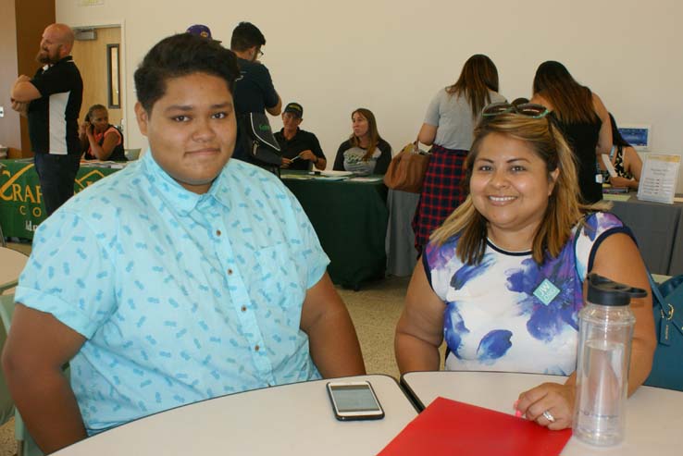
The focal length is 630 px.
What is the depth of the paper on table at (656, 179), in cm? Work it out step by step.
Edge pixels: (662, 154), (654, 202)
True size ~ 27.0 cm
Apparent size = sqrt((662 - 654)**2 + (202 - 154)**2) = 49 px
Depth = focal length * true size / apparent size = 630 * 27.0 / 49 = 347.1 cm
